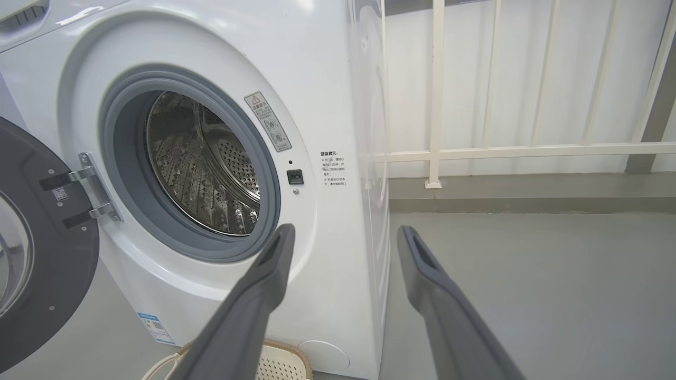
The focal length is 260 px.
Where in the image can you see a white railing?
(502, 153)

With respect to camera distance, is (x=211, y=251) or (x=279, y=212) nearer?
(x=279, y=212)

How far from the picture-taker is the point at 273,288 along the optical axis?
0.080m

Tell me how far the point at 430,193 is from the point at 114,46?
102.7cm

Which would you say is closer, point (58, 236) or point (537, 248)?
point (58, 236)

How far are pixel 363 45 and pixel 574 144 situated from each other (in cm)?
105.7

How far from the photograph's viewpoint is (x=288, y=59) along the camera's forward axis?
0.275 meters

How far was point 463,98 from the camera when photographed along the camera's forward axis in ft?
3.207

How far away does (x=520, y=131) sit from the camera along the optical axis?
0.972 meters

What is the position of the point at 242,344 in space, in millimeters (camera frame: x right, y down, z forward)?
(-22, 36, 60)

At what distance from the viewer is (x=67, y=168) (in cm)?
41.4

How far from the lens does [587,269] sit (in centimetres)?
69.6

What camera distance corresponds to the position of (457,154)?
1.008 metres

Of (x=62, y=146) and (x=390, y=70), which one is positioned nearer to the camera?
(x=62, y=146)

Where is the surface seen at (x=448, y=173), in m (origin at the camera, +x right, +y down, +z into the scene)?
(0.515, -0.075, 1.177)

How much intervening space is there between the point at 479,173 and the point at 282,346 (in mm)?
1063

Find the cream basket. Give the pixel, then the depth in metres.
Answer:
[280,364], 0.477 metres

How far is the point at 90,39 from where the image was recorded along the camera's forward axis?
0.326 m

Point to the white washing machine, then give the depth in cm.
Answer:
(327, 63), 26.8 cm

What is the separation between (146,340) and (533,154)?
1.375 meters
